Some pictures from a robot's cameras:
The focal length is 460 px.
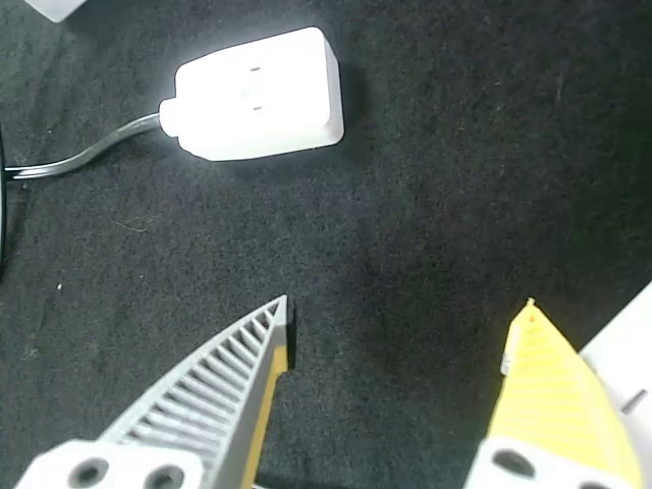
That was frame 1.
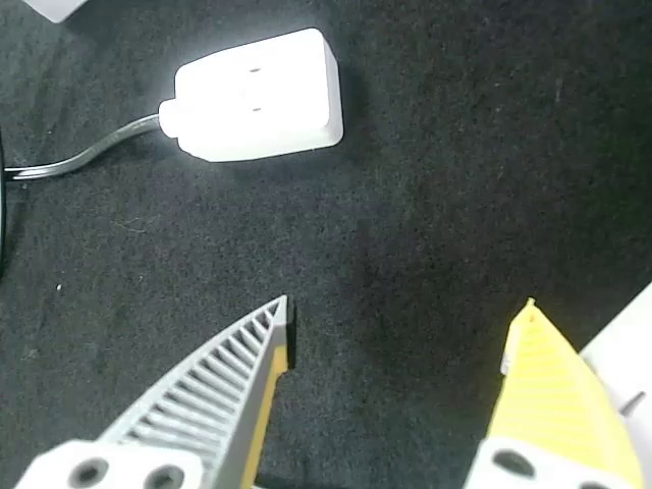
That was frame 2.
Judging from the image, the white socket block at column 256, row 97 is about 5.1 centimeters long.
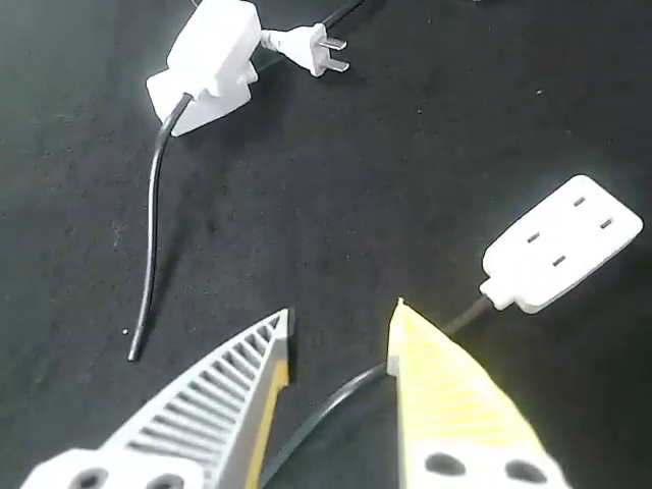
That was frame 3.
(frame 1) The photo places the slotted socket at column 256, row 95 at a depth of 11.6 centimeters.
